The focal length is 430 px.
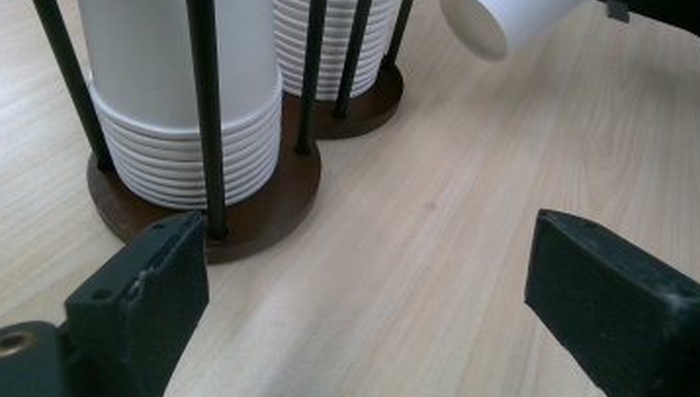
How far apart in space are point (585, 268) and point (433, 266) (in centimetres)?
12.0

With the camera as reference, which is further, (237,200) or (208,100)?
(237,200)

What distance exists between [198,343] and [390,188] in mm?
121

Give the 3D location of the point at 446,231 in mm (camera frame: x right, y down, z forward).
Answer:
(47, 17, 212)

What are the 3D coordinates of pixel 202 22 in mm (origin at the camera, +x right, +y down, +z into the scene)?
(-36, -43, 103)

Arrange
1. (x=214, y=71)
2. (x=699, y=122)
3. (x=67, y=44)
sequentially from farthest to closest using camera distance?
(x=699, y=122), (x=67, y=44), (x=214, y=71)

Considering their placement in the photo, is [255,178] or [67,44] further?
[255,178]

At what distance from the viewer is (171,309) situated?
0.077m

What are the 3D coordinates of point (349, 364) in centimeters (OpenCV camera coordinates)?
(-0.1, 6.3, 15.9)

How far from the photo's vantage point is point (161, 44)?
0.417 ft

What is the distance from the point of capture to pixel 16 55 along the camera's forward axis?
0.244 meters

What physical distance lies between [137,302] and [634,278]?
0.078 m

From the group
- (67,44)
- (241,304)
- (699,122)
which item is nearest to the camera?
(67,44)

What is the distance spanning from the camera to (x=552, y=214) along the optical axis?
0.092 metres

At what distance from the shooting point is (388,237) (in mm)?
203

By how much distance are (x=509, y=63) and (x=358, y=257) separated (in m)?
0.234

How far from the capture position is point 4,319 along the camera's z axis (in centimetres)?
14.5

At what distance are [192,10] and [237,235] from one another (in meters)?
0.096

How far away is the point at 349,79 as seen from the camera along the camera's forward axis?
0.219m

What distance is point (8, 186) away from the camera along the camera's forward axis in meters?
0.182

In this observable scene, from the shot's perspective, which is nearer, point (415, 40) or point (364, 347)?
point (364, 347)

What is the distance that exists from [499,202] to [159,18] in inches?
7.26

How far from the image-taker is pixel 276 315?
166 millimetres
